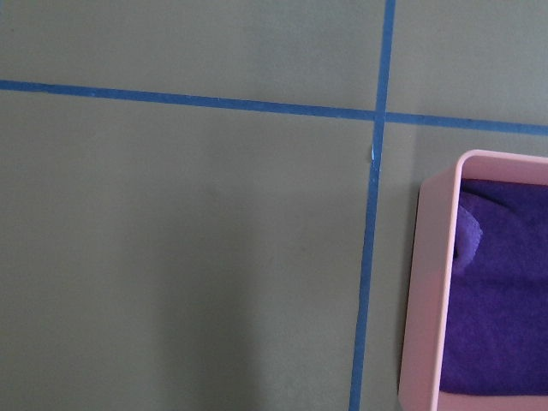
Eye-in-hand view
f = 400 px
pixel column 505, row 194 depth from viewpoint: 36 centimetres.
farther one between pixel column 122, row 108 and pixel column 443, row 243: Pixel column 122, row 108.
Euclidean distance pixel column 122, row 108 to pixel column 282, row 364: 30 centimetres.
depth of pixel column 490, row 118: 39 centimetres.
